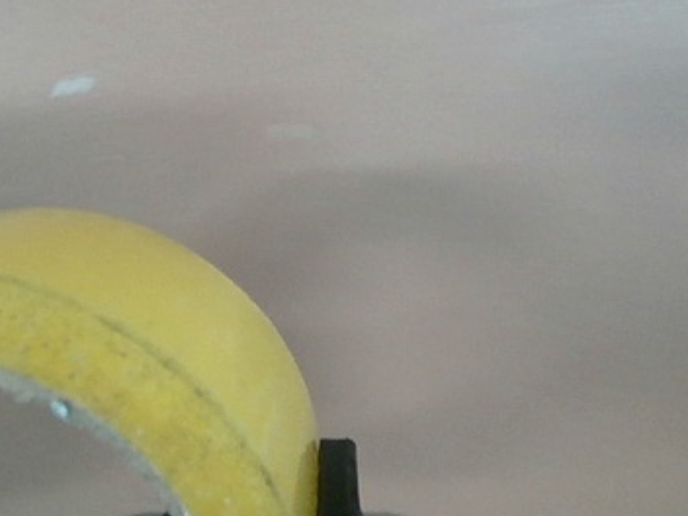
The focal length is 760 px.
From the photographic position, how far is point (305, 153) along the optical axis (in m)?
0.247

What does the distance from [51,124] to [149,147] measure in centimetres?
3.2

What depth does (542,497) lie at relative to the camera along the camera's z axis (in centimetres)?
28.7

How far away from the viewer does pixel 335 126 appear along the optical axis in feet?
0.805

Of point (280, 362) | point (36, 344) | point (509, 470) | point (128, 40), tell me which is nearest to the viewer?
point (36, 344)

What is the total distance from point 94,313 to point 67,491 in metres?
0.193

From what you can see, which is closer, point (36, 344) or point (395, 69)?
point (36, 344)

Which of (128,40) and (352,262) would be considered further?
(352,262)

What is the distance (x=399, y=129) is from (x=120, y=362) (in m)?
0.160

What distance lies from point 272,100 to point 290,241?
47mm

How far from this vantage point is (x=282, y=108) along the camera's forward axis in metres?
0.243

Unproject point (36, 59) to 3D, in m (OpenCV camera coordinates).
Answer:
(-0.098, -0.063, 0.234)

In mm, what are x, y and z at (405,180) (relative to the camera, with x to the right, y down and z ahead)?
(20, -26, 252)

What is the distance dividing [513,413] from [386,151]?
4.17 inches

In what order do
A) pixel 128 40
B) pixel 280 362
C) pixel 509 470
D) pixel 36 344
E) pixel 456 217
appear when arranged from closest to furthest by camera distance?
pixel 36 344 → pixel 280 362 → pixel 128 40 → pixel 456 217 → pixel 509 470

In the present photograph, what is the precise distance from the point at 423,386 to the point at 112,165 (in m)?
0.131

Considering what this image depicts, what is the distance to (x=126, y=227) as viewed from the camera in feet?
0.455

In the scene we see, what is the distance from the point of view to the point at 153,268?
126 mm

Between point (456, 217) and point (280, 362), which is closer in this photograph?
point (280, 362)

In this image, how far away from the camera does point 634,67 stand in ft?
0.808

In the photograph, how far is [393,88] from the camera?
244 mm

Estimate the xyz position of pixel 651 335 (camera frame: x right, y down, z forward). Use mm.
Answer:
(109, 27, 273)

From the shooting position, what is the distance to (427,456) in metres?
0.280
